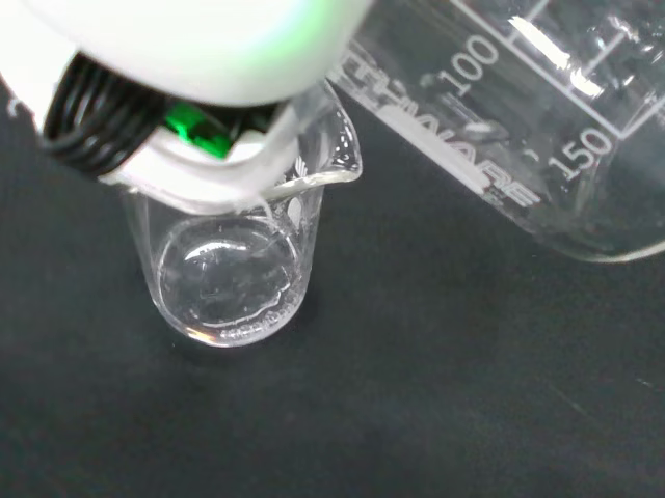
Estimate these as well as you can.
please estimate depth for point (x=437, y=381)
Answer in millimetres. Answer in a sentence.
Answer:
The distance from the camera to point (x=437, y=381) is 250 mm.
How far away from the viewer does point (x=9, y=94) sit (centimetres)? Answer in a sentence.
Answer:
From the lens, point (x=9, y=94) is about 29.4 cm away.
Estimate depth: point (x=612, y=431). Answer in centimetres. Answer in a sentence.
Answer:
The camera is separated from point (x=612, y=431) by 24.9 cm.
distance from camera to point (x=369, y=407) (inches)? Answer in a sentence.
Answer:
Measured from the camera, point (x=369, y=407) is 9.5 in away.
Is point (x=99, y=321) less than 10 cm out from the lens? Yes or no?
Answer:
no
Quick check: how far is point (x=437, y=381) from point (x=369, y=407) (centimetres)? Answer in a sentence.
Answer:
Going straight from point (x=437, y=381) to point (x=369, y=407) covers 3.0 cm.
